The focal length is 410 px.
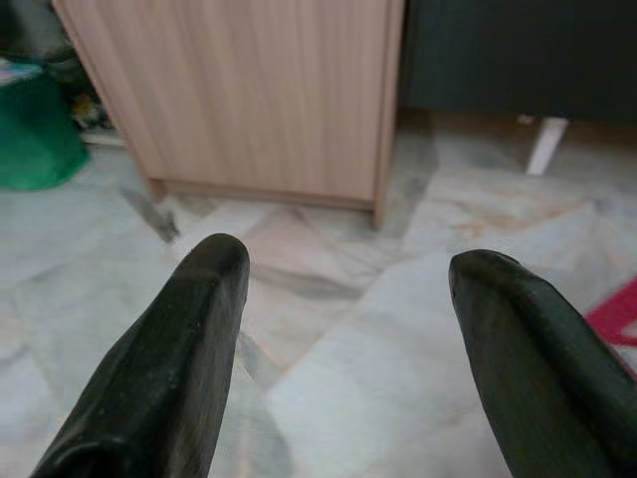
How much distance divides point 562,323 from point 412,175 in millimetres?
996

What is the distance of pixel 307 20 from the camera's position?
0.601 m

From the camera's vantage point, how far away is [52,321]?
0.795 metres

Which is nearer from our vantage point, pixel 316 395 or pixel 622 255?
pixel 316 395

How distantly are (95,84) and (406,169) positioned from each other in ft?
2.360

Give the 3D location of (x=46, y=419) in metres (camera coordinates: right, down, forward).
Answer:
(-0.452, 0.300, 0.666)

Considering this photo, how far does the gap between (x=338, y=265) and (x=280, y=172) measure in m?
0.229

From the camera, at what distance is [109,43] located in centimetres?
69.4

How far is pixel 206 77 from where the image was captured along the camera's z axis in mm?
709

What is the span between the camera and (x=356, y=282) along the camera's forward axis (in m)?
0.823

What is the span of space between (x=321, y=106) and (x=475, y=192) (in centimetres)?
47.6

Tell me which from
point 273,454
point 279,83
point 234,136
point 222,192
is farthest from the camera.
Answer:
point 222,192

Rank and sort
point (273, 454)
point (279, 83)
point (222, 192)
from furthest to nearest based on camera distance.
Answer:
point (222, 192) > point (279, 83) > point (273, 454)

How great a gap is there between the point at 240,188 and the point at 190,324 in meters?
0.876

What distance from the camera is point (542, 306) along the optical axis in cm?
7.0

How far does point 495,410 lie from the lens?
7.9 cm

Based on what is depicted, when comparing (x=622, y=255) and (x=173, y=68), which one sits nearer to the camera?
(x=173, y=68)

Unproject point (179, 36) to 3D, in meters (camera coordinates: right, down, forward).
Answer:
(-0.229, -0.334, 0.660)

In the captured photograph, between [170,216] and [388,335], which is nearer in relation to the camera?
[388,335]

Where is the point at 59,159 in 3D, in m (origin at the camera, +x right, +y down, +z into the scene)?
(-0.664, -0.203, 1.025)

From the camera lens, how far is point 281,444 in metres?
0.626

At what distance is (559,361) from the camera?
0.061 metres

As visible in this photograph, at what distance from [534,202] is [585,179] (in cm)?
16.8
